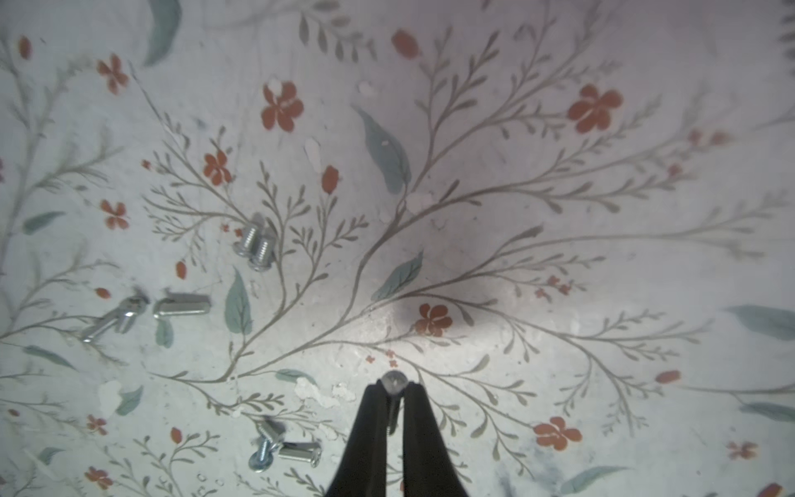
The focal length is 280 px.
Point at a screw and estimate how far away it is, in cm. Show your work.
Pixel: (241, 247)
Opposite edges: (239, 255), (251, 224)
Size in pixels = √((251 − 239)² + (255 − 224)²) = 33 px
Physical size ≈ 1.4 cm
Depth = focal length × physical size ÷ size in pixels = 280 × 1.4 ÷ 33 = 11.9 cm
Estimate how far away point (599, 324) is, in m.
0.110
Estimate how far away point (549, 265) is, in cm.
10.6
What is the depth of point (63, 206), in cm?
13.0
